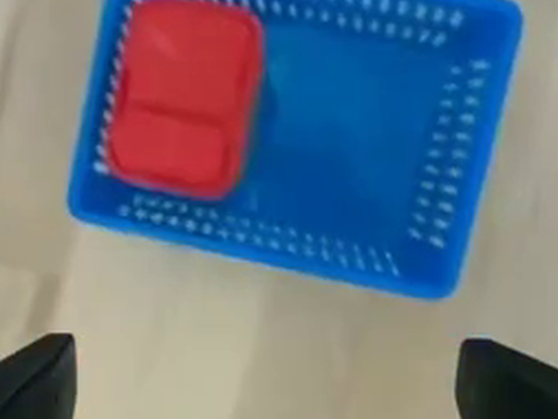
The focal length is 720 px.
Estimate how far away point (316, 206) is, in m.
0.33
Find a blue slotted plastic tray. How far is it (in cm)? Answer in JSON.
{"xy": [391, 47], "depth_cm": 31.4}
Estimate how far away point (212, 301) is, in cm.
33.8
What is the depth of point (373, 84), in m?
0.32
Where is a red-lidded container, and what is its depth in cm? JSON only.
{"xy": [195, 47], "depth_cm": 24.3}
